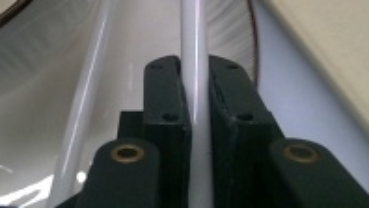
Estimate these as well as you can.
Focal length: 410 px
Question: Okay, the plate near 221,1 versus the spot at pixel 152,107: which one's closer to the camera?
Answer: the spot at pixel 152,107

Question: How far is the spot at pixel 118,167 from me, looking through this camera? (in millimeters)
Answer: 68 mm

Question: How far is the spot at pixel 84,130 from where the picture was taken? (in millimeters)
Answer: 147 mm

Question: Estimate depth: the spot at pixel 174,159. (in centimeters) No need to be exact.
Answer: 8 cm

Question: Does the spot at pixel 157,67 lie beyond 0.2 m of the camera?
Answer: no

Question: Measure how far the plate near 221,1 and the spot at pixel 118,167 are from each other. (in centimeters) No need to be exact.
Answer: 9 cm

